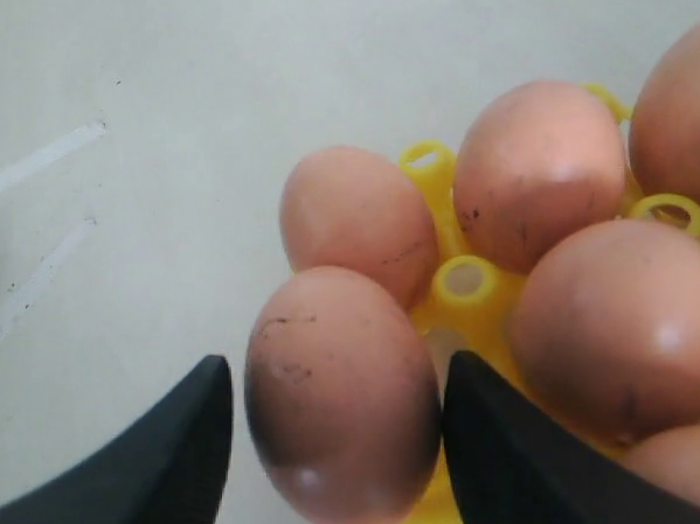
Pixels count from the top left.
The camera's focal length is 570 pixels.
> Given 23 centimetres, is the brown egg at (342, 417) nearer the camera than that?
Yes
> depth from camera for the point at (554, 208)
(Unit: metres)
0.136 metres
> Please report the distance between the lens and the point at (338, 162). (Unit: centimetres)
15.4 centimetres
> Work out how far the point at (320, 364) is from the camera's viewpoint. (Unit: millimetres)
107 millimetres
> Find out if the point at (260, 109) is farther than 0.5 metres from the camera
No
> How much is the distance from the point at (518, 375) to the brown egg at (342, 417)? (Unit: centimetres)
5.0 centimetres
